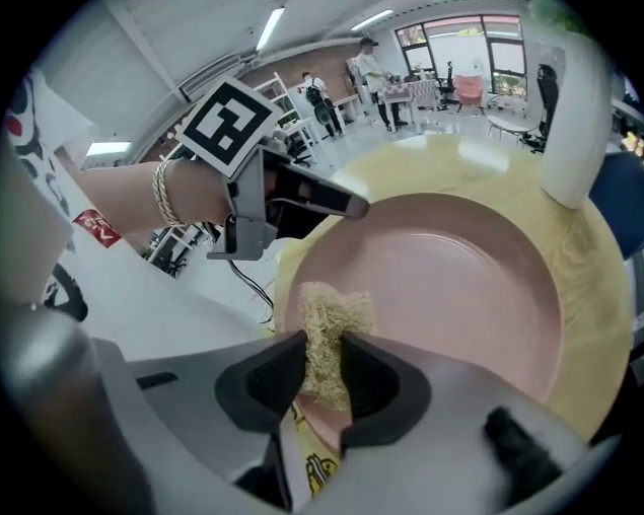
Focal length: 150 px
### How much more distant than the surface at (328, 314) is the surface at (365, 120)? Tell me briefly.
I'd say 301.9 centimetres.

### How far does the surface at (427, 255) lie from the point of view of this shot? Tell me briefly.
It's roughly 14.8 centimetres from the lens.

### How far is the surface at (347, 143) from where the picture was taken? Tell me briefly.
About 254.9 centimetres.

